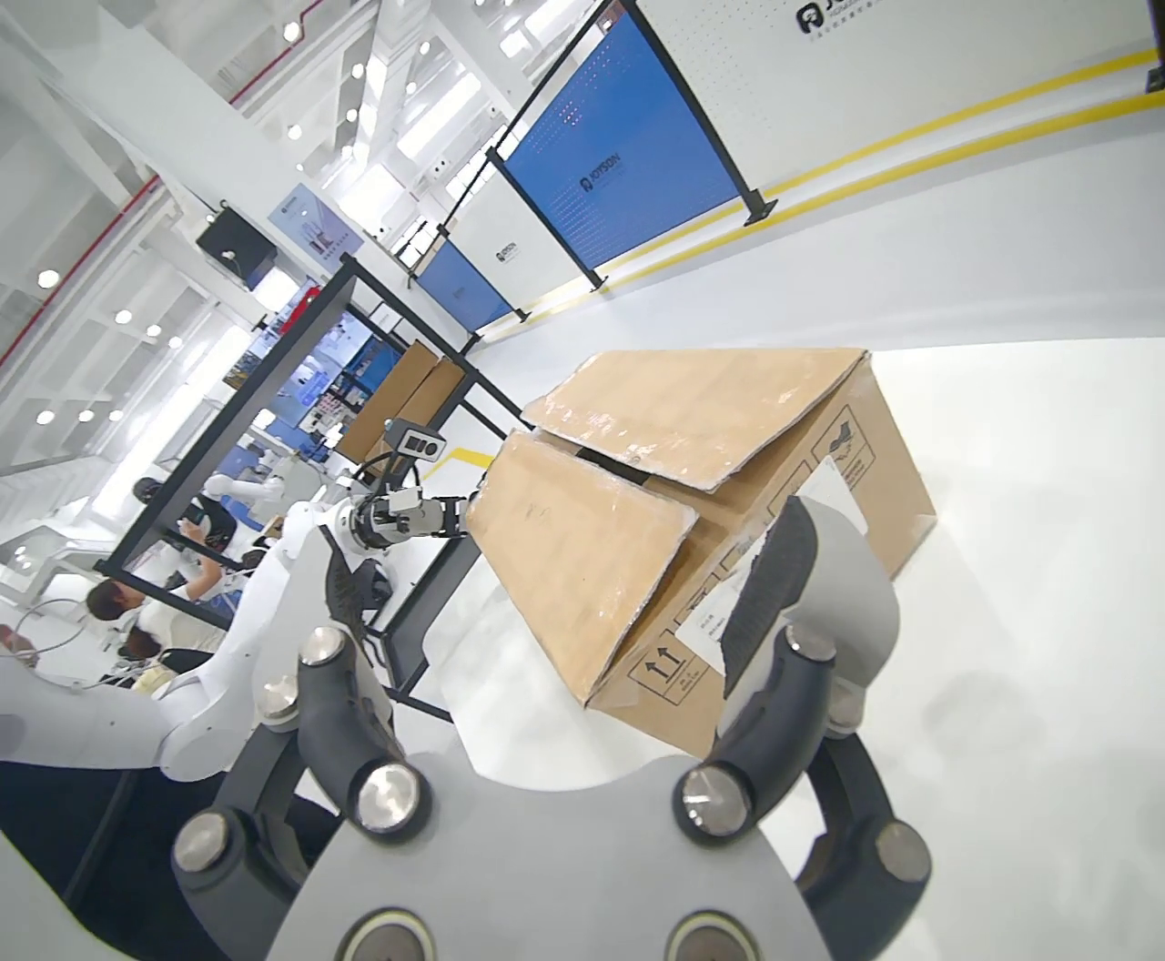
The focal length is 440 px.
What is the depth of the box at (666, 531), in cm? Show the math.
Real span ≈ 24.7 cm
Opposite edges: (544, 649), (857, 349)
Span in pixels = sqrt((857 - 544)^2 + (649 - 349)^2) = 434 px
Distance = focal length * real span / span in pixels = 440 * 24.7 / 434 = 25.0 cm
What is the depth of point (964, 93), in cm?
136.5
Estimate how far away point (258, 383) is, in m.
0.821
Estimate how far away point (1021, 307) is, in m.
0.993
